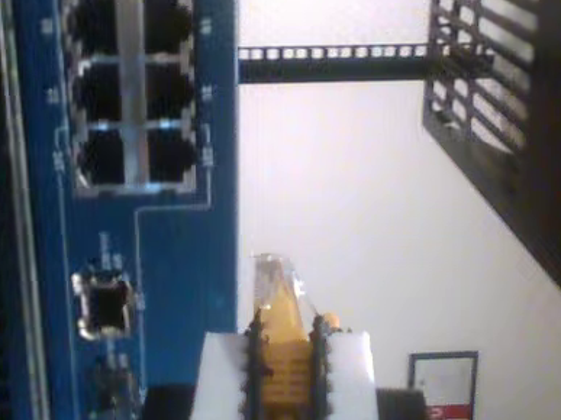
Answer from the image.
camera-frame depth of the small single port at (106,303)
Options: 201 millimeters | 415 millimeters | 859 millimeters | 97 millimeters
201 millimeters
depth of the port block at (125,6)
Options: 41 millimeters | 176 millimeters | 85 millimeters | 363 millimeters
176 millimeters
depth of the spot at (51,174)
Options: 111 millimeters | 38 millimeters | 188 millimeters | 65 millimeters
188 millimeters
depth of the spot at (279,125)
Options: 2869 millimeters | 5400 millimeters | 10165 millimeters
2869 millimeters
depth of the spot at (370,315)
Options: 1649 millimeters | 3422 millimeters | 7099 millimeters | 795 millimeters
3422 millimeters
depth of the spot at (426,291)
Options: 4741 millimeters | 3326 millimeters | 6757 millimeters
3326 millimeters
